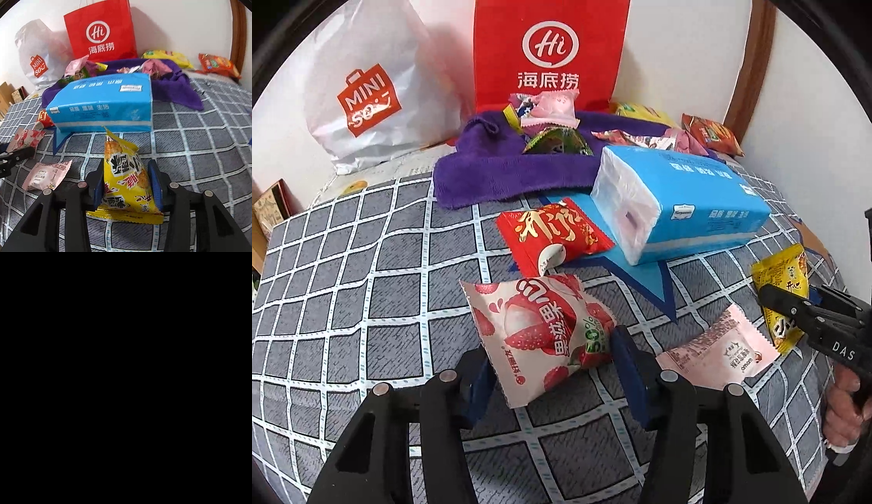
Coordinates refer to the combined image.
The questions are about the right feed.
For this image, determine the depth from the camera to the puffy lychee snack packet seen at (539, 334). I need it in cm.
8.9 centimeters

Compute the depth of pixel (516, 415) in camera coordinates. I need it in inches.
3.6 inches

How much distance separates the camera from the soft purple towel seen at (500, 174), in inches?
7.0 inches

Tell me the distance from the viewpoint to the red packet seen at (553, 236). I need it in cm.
14.2 centimeters

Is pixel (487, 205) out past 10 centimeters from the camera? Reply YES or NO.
YES

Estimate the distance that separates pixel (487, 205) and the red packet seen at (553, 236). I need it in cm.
8.3 centimeters

